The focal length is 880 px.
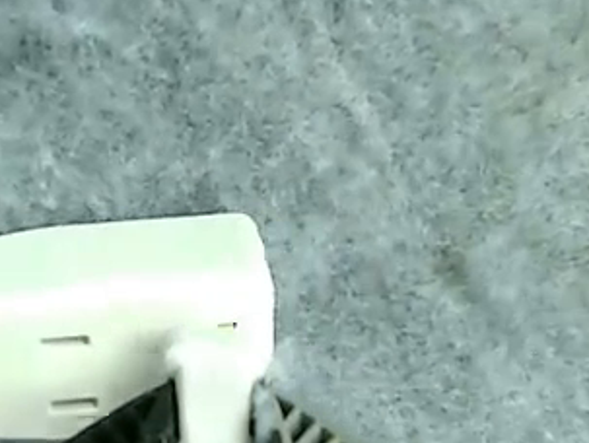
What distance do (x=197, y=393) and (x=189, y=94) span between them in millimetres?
47

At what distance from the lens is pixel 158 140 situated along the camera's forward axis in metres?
0.14

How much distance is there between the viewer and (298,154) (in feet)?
0.48

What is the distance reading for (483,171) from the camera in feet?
0.52

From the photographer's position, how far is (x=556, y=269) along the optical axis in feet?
0.55

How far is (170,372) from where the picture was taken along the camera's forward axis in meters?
0.13

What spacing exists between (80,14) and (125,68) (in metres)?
0.01

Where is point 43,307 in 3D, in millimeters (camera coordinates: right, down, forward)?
(-37, 13, 127)

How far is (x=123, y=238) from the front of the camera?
137 millimetres

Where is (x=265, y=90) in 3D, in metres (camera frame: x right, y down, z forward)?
(-0.005, -0.021, 0.141)

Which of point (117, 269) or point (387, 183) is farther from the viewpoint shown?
point (387, 183)

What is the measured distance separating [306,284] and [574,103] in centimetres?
5.5

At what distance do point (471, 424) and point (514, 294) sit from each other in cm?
2.9

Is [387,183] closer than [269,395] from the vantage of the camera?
No

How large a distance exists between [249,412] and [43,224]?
0.05m

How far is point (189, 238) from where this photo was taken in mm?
138

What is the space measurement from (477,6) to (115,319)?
7.6 centimetres

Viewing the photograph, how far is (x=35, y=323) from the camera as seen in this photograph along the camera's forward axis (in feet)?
0.42

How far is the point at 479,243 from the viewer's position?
0.532 ft

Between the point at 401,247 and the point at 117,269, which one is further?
the point at 401,247

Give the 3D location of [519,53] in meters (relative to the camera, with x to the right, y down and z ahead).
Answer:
(0.037, -0.027, 0.150)
